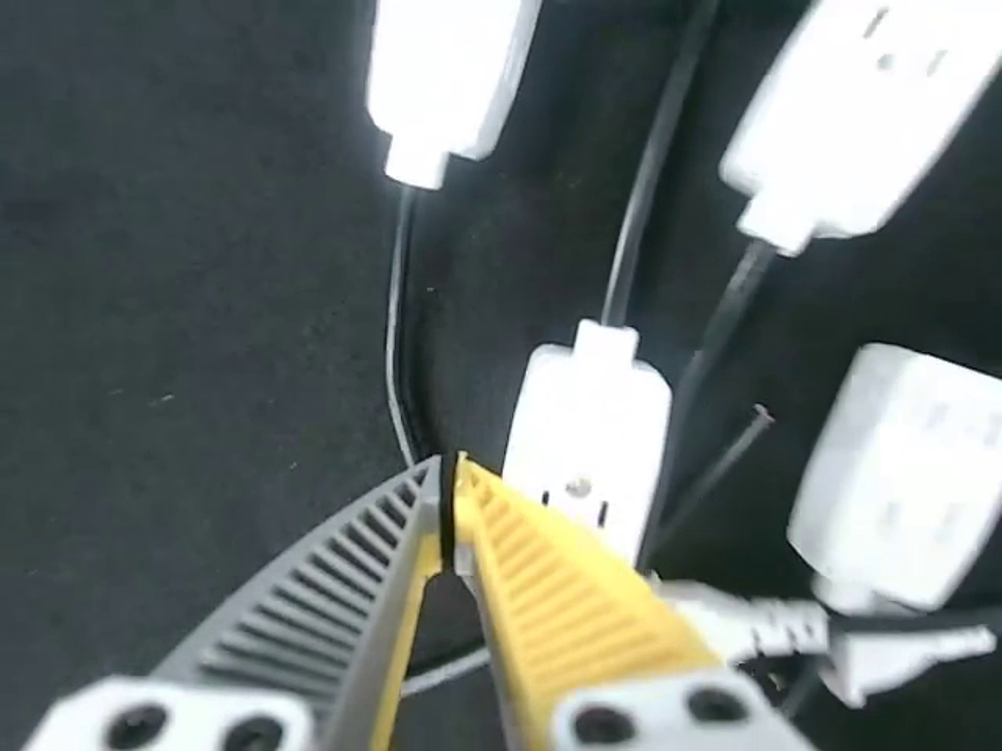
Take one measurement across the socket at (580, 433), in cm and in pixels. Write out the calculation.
True size ≈ 3.0 cm
Edges: (514, 418), (662, 453)
Size in pixels = √((662 − 514)² + (453 − 418)²) = 152 px
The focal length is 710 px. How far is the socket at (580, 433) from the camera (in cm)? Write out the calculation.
Depth = focal length × true size ÷ size in pixels = 710 × 3.0 ÷ 152 = 14.0 cm
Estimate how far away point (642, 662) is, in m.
0.08
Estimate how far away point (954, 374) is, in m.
0.13
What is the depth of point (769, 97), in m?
0.12
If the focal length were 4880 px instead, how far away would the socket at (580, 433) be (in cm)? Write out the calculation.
Depth = focal length × true size ÷ size in pixels = 4880 × 3.0 ÷ 152 = 96.3 cm
